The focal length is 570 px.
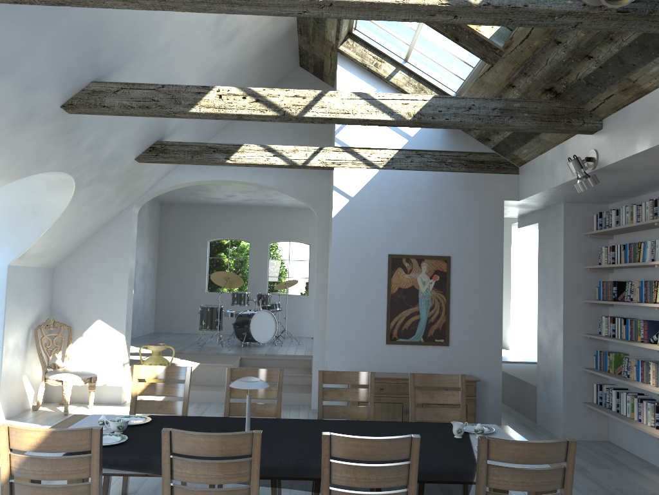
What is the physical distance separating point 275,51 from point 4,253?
4.00 m

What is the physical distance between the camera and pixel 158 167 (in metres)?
7.50

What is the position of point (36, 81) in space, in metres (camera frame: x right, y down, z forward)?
(-2.18, -1.23, 4.24)

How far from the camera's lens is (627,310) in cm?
635

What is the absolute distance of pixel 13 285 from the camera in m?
6.80

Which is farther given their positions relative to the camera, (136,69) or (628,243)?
(628,243)

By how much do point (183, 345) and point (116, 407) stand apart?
2991 millimetres

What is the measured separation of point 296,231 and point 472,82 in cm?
763

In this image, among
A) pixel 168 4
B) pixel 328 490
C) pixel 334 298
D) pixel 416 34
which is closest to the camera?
pixel 328 490

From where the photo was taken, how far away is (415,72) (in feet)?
22.0

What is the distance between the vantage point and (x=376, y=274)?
263 inches

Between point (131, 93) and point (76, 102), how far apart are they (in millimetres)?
456

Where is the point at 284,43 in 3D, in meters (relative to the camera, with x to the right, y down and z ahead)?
(-0.55, -2.51, 7.03)

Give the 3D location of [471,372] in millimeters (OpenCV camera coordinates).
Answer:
(1651, 1456, 6641)

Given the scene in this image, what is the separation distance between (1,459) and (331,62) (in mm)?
5918

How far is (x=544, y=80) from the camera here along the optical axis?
484cm

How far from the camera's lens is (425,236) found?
265 inches

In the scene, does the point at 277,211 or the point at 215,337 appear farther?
the point at 277,211

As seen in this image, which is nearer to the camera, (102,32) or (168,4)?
(168,4)

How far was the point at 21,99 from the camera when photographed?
4.30 metres

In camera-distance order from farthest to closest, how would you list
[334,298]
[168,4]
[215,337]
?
[215,337]
[334,298]
[168,4]

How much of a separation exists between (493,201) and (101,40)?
454 cm

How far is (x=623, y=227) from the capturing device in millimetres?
5902
